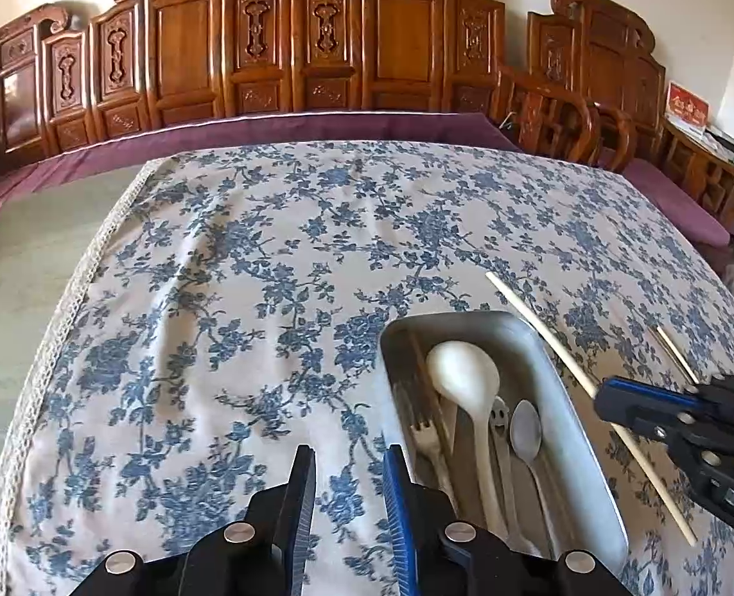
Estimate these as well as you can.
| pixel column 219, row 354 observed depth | 31.0 centimetres |
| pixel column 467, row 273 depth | 41.0 centimetres |
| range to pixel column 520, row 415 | 26.6 centimetres |
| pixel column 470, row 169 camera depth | 61.9 centimetres |
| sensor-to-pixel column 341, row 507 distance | 22.6 centimetres |
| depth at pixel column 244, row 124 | 107.6 centimetres |
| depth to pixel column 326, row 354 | 31.8 centimetres |
